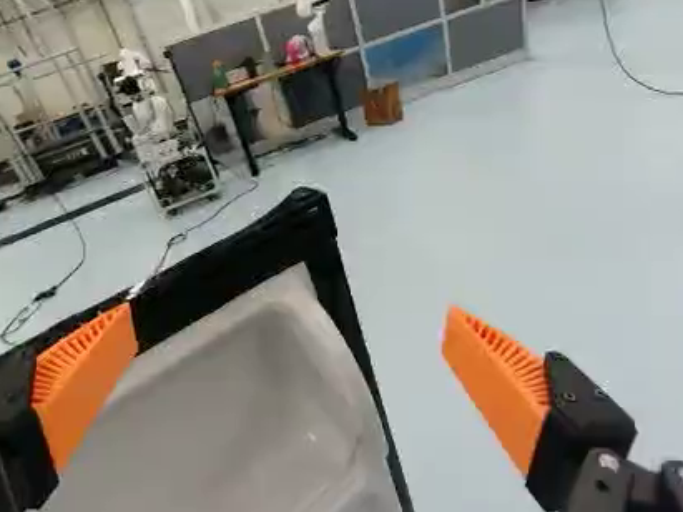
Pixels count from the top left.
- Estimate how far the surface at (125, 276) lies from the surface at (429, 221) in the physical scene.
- 1.73 m
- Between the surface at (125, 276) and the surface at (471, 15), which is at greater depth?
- the surface at (471, 15)
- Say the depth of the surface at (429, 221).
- 1.92 m
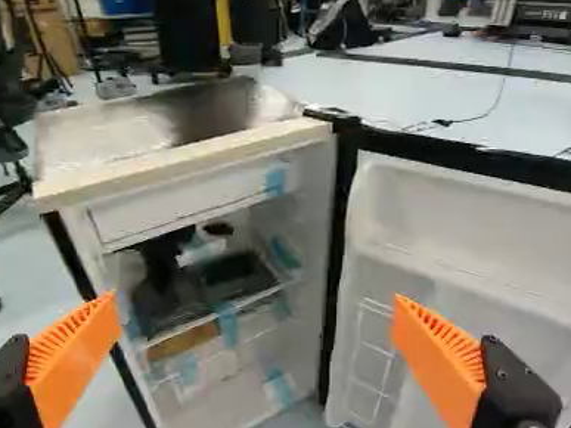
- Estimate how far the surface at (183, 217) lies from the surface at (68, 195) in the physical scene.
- 0.21 m
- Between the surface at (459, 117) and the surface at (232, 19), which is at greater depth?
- the surface at (232, 19)
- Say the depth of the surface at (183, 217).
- 0.58 m
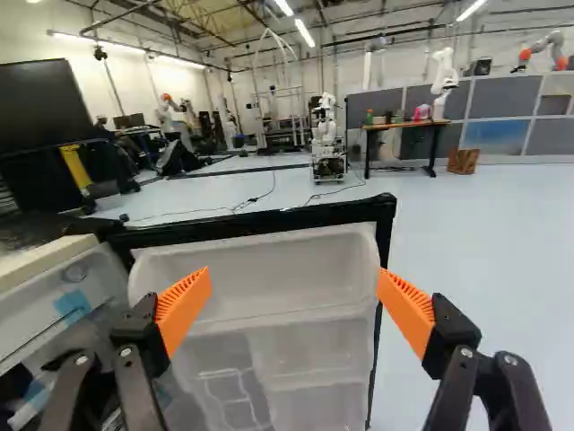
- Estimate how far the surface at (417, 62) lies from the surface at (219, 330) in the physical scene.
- 8.50 m
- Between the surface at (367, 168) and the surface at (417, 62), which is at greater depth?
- the surface at (417, 62)
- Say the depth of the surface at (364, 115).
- 3.26 m
